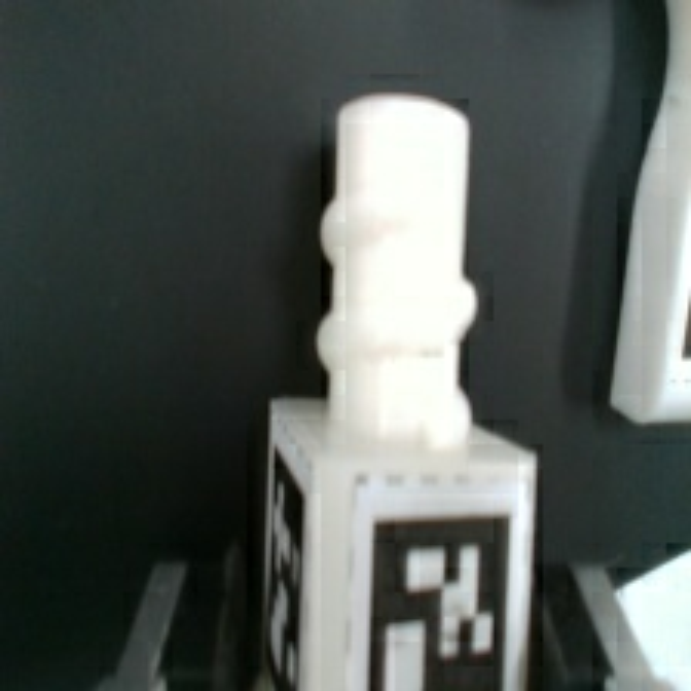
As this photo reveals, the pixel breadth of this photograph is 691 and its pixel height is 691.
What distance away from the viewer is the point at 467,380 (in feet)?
0.329

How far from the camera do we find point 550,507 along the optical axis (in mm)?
113

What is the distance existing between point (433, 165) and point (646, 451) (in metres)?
0.088

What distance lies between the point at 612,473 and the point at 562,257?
0.036 metres

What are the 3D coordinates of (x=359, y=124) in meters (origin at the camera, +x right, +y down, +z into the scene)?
(0.001, -0.016, 0.065)

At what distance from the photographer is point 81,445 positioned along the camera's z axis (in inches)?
3.07

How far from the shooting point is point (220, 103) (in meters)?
0.077

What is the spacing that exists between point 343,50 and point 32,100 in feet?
0.153

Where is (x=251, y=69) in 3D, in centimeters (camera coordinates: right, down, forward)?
(-1.6, -2.4, 7.8)

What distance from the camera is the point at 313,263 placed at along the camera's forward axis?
0.086 metres

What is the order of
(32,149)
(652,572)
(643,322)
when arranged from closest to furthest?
1. (32,149)
2. (643,322)
3. (652,572)

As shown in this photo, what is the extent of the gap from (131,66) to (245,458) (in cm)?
4.0

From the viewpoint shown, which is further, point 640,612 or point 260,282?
point 640,612

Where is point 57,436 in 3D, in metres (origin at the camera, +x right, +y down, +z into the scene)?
(-0.046, 0.008, 0.077)

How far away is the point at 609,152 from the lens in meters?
0.104

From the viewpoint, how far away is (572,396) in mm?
110

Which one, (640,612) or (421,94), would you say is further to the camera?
(640,612)

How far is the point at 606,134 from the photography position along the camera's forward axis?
10.3 cm

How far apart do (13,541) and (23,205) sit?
30mm

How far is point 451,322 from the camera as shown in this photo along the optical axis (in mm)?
65

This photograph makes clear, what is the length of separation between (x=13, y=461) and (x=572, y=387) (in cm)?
10.7

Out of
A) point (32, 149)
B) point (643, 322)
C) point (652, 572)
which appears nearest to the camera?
point (32, 149)

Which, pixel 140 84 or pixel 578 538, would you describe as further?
pixel 578 538
